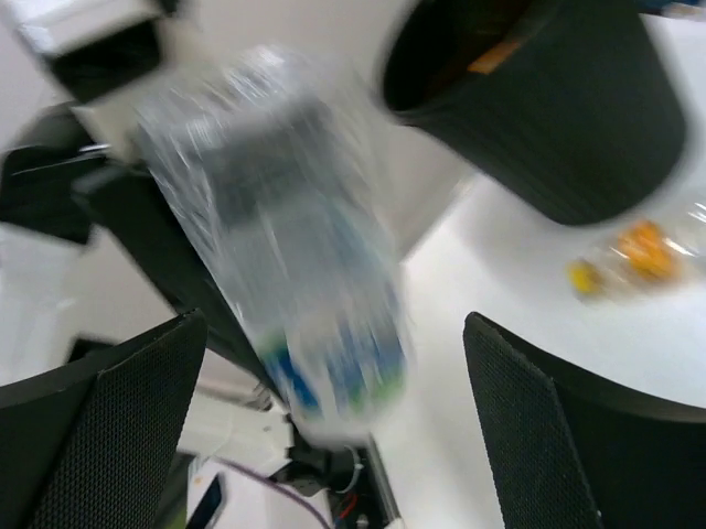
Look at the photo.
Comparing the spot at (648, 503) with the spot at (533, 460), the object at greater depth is the spot at (533, 460).
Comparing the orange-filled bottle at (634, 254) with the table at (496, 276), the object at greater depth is the table.
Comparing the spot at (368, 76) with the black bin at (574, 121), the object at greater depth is the spot at (368, 76).
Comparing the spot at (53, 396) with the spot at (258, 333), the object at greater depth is the spot at (258, 333).
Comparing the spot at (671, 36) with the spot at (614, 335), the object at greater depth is the spot at (671, 36).
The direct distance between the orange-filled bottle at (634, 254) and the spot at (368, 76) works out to 438 millimetres.
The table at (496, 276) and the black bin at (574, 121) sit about 227 millimetres from each other.
